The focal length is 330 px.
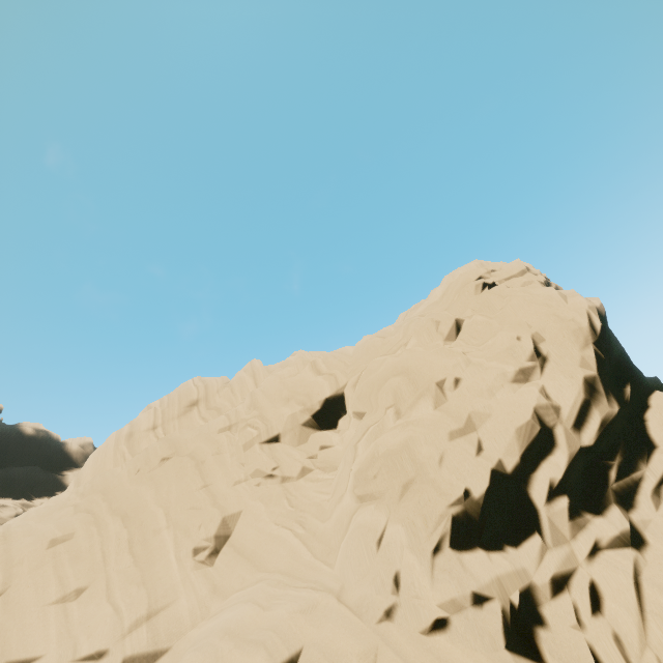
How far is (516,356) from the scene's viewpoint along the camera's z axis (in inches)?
486

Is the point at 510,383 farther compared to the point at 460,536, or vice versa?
the point at 510,383

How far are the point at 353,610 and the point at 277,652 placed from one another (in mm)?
2259

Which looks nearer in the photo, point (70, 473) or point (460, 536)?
point (460, 536)

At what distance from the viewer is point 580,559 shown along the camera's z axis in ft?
30.5

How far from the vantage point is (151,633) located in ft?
33.4

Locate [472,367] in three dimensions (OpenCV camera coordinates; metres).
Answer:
(5.41, 1.37, 12.68)

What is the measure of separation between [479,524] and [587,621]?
10.0 feet

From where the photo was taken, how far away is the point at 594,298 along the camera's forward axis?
535 inches

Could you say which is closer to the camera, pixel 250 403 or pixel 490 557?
pixel 490 557

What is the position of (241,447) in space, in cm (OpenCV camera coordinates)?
(-486, 626, 1797)

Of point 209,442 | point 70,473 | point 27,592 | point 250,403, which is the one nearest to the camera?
point 27,592

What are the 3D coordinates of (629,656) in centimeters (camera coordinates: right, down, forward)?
(716, 781, 797)

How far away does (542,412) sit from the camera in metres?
10.8

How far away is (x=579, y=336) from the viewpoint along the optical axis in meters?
12.4

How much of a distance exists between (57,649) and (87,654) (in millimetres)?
1060

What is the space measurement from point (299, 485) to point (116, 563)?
24.7ft

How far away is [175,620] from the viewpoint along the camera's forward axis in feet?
35.0

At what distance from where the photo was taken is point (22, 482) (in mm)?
62438

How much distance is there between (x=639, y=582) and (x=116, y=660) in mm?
14641

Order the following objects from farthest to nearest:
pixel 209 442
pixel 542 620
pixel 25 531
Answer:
1. pixel 209 442
2. pixel 25 531
3. pixel 542 620

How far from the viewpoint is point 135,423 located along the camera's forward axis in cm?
2447

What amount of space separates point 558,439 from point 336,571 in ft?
27.4
